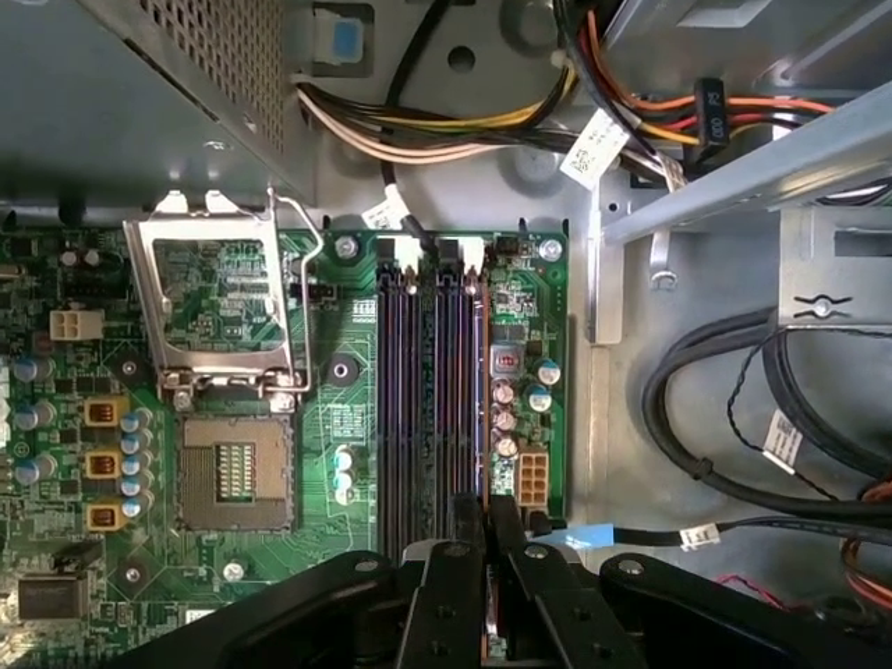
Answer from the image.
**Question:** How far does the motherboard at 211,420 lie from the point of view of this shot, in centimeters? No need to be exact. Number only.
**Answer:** 19

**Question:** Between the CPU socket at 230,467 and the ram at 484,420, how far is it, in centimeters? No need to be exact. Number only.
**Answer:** 9

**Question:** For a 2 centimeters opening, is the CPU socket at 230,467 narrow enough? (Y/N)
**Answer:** N.

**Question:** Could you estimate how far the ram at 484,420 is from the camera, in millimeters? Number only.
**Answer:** 184

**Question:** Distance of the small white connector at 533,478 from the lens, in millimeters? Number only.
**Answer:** 188

